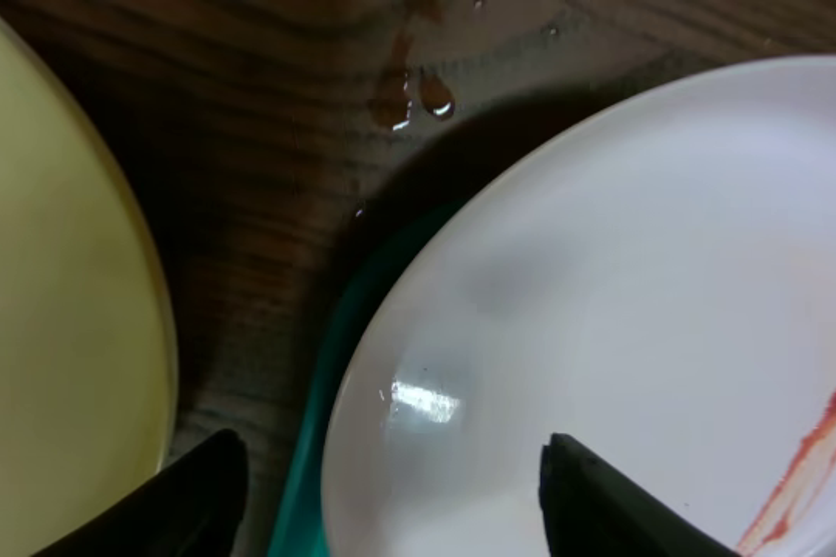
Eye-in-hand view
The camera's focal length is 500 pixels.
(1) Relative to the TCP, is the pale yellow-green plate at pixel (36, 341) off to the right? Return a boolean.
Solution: false
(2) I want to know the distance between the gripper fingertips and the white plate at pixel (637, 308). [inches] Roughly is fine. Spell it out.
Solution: three inches
